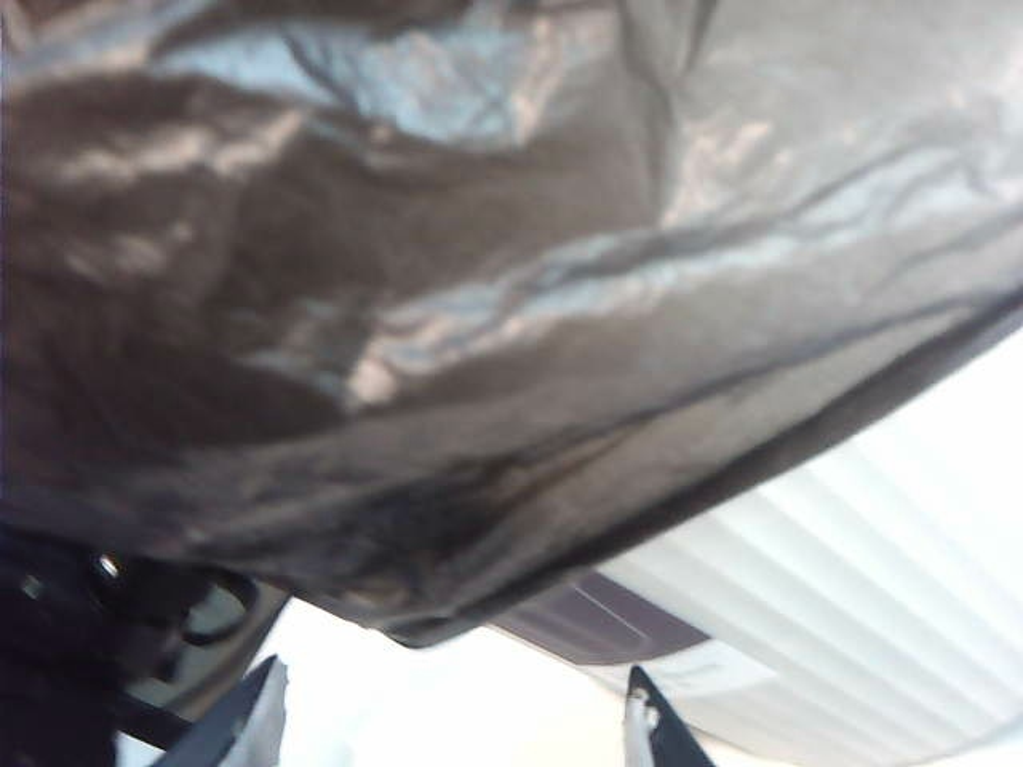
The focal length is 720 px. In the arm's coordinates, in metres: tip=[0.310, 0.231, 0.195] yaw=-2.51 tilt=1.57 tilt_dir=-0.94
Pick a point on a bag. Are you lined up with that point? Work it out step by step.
Bag: pixel (448, 288)
Going straight down, the gripper lands at: (452, 664)
Gap right in the picture: about 0.041 m
Gap up in the picture: about 0.001 m
Picture right, in the arm's axes = (cos(yaw), sin(yaw)) = (cos(-2.51), sin(-2.51)) = (-0.807, -0.590)
Picture up, in the arm's axes = (-sin(yaw), cos(yaw)) = (0.590, -0.807)
Move = gap right * picture right + gap up * picture up = 0.041 * (-0.807, -0.590) + 0.001 * (0.590, -0.807) = (-0.032, -0.025) m
Goal = tip + move = (0.310, 0.231) + (-0.032, -0.025) = (0.278, 0.206) m
Distance to move = sqrt((-0.032)^2 + (-0.025)^2) = 0.041 m
Lined up (within 0.02 m)? 0.041 >= 0.02, so no
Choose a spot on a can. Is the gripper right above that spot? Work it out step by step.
Can: pixel (863, 592)
Going straight down, the gripper lands at: (452, 664)
Gap right in the picture: about 0.027 m
Gap up in the picture: about 0.047 m
Picture right, in the arm's axes = (cos(yaw), sin(yaw)) = (cos(-2.51), sin(-2.51)) = (-0.807, -0.590)
Picture up, in the arm's axes = (-sin(yaw), cos(yaw)) = (0.590, -0.807)
Move = gap right * picture right + gap up * picture up = 0.027 * (-0.807, -0.590) + 0.047 * (0.590, -0.807) = (0.006, -0.054) m
Goal = tip + move = (0.310, 0.231) + (0.006, -0.054) = (0.316, 0.177) m
Distance to move = sqrt(0.006^2 + (-0.054)^2) = 0.054 m
Lined up (within 0.02 m)? 0.054 >= 0.02, so no
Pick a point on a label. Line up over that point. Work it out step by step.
Label: pixel (601, 615)
Going straight down, the gripper lands at: (452, 664)
Gap right in the picture: about -0.012 m, after correcting for the viewing angle (in raw pixels, the point is right of the landing spot)
Gap up in the picture: about 0.042 m
Picture right, in the arm's axes = (cos(yaw), sin(yaw)) = (cos(-2.51), sin(-2.51)) = (-0.807, -0.590)
Picture up, in the arm's axes = (-sin(yaw), cos(yaw)) = (0.590, -0.807)
Move = gap right * picture right + gap up * picture up = -0.012 * (-0.807, -0.590) + 0.042 * (0.590, -0.807) = (0.034, -0.027) m
Goal = tip + move = (0.310, 0.231) + (0.034, -0.027) = (0.344, 0.204) m
Distance to move = sqrt(0.034^2 + (-0.027)^2) = 0.043 m
Lined up before moving (within 0.02 m)? 0.043 >= 0.02, so no
